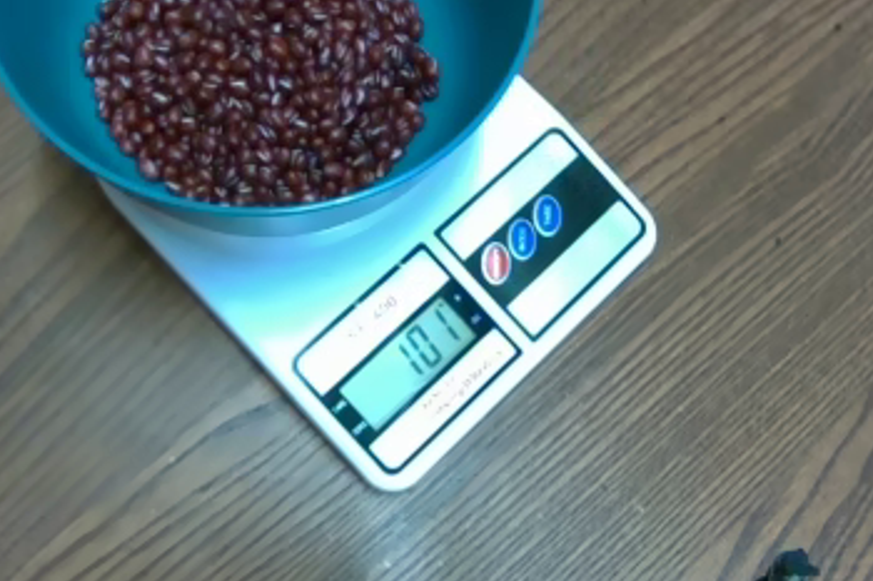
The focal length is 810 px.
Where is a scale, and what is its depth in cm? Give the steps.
Location: (405, 310)
Edge pixels: (247, 348), (533, 87)
Apparent size = sqrt((533 - 247)^2 + (348 - 87)^2) = 387 px
Physical size: about 15.1 cm
Distance from the camera = focal length * physical size / apparent size = 810 * 15.1 / 387 = 31.6 cm
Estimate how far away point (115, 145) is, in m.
0.276
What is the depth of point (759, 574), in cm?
30.3
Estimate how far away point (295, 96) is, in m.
0.280
